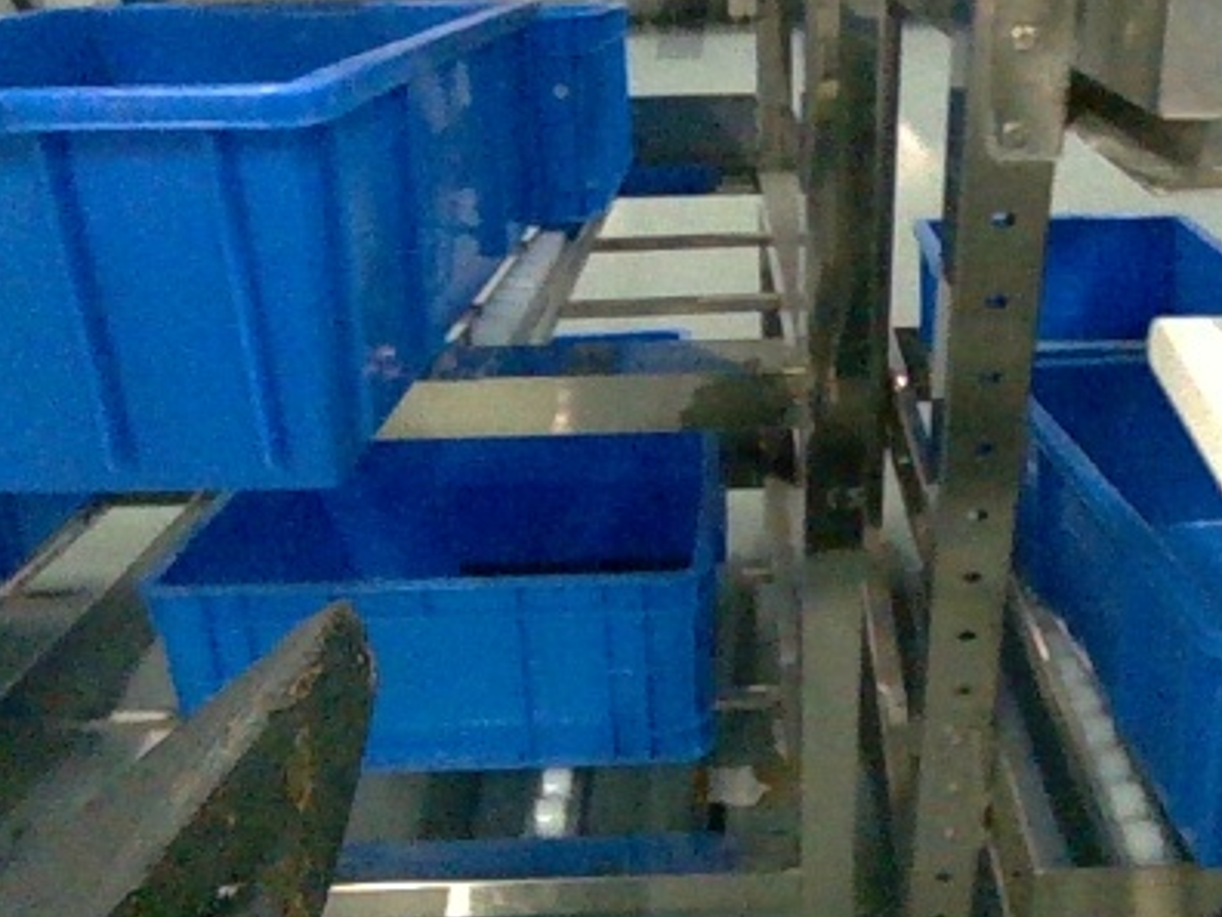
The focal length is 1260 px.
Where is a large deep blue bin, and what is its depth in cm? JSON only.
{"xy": [479, 625], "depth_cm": 92.6}
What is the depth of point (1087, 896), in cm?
79.4
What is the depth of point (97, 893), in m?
0.068
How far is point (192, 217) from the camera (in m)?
0.471
